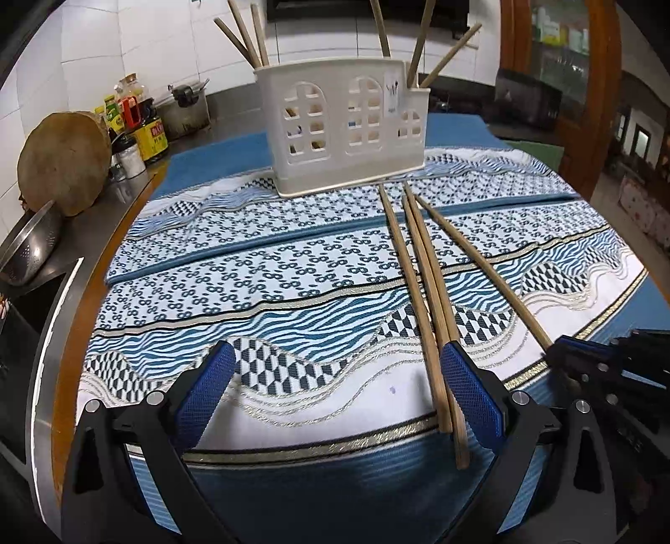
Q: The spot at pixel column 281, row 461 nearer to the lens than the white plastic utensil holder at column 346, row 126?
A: Yes.
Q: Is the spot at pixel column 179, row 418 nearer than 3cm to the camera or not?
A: No.
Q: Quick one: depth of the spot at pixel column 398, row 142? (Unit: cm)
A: The spot at pixel column 398, row 142 sits about 27cm away.
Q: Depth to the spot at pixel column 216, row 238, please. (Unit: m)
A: Approximately 0.22m.
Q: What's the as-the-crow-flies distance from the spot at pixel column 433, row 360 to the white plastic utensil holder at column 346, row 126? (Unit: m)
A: Around 0.22m.
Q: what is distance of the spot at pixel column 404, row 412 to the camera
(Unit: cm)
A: Maybe 12cm.
